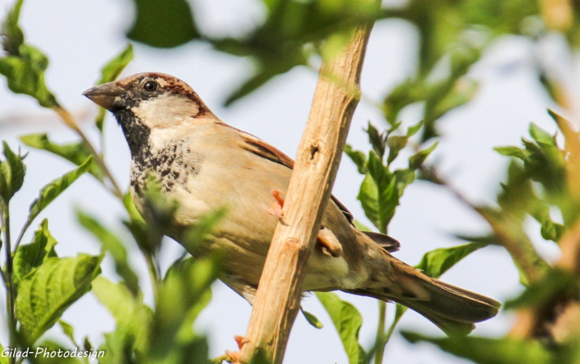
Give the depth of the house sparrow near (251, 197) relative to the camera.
28.3 centimeters
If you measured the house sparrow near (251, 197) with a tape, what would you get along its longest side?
14.2 centimeters
